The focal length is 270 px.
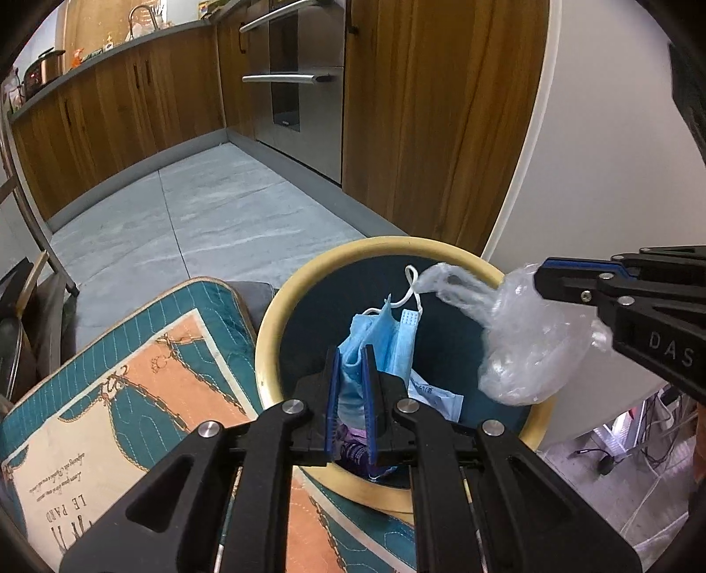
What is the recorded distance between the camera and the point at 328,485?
0.429 ft

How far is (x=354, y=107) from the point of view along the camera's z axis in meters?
0.478

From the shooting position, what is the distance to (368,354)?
107 millimetres

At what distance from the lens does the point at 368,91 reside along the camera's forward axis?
42.9cm

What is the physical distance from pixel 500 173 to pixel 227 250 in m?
0.637

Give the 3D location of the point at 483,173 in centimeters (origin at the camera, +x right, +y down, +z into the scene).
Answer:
(20.2, -17.5, 34.8)

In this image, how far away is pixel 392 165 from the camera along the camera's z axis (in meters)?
0.490

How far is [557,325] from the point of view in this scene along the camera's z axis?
0.113 metres

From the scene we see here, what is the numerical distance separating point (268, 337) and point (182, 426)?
0.362ft

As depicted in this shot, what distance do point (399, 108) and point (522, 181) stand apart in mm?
294

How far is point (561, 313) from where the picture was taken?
0.365ft

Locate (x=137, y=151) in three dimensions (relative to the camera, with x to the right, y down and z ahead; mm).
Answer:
(-1086, -707, 936)

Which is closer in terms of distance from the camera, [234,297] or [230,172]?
[234,297]

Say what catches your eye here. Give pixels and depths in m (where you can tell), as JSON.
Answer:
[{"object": "steel oven", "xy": [305, 79], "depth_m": 0.477}, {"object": "blue face mask", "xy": [375, 340]}, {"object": "bag", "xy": [525, 348], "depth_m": 0.125}]

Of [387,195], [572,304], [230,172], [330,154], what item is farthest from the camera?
[230,172]

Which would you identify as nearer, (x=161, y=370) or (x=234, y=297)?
(x=161, y=370)

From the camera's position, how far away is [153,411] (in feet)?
0.575

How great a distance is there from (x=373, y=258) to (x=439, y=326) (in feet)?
0.411
